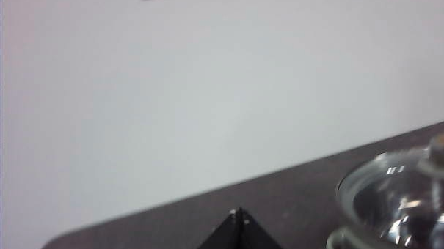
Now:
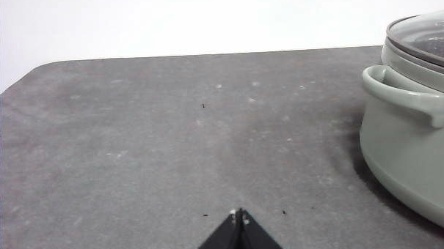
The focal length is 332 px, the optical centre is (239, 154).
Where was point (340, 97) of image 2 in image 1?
[321, 220]
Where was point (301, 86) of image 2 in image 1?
[285, 214]
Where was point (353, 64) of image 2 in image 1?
[324, 178]
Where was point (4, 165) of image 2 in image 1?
out of view
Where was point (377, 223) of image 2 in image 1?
out of view
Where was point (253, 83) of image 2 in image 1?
hidden
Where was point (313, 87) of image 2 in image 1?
[295, 213]
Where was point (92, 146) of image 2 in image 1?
out of view
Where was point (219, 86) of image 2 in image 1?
hidden
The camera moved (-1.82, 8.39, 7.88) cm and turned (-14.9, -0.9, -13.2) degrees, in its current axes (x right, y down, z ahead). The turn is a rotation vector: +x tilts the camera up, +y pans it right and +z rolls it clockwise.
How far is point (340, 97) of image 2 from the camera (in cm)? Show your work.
Same point in image 1: (321, 220)
Lens distortion: small
Corrected for the turn = (321, 220) rotated by (14.9, 0.9, 13.2) degrees = (317, 151)
Disparity in y = 151 - 97 = 54 px
Pixels from centre = 151 - 154 = -3 px
Depth = (focal length × move down - pixels from centre × move ahead) / disparity = (332 × 8.39 - (-3) × 7.88) / 54 = (2785.48 - (-23.64)) / 54 = 2809.12 / 54 = 52.0 cm
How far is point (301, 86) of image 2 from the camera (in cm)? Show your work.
Same point in image 1: (285, 214)
Lens distortion: small
Corrected for the turn = (285, 214) rotated by (14.9, 0.9, 13.2) degrees = (285, 137)
Disparity in y = 137 - 86 = 51 px
Pixels from centre = 137 - 154 = -17 px
Depth = (focal length × move down - pixels from centre × move ahead) / disparity = (332 × 8.39 - (-17) × 7.88) / 51 = (2785.48 - (-133.96)) / 51 = 2919.44 / 51 = 57.2 cm
